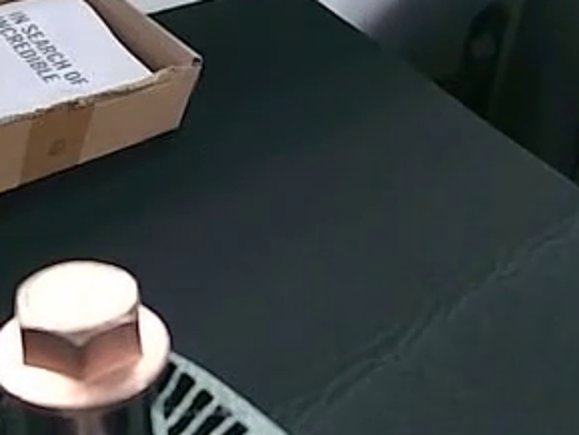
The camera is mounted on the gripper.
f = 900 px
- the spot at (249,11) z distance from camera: 0.70 m
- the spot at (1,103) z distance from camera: 0.46 m
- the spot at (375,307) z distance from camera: 0.51 m
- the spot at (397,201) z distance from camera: 0.59 m
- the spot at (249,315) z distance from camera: 0.47 m
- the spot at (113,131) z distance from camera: 0.51 m
